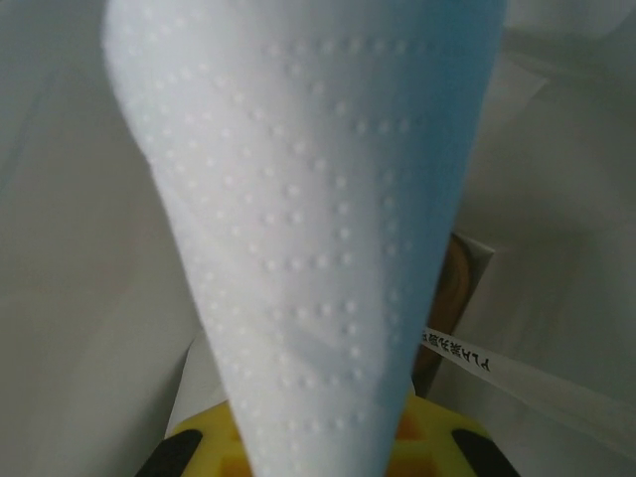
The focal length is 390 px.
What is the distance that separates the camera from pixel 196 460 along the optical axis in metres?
0.06

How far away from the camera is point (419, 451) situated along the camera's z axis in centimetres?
5.7

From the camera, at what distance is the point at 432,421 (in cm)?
6.5

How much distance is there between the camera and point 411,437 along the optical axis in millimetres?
62

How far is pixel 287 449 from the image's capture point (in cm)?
4.6

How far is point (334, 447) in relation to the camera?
47 millimetres
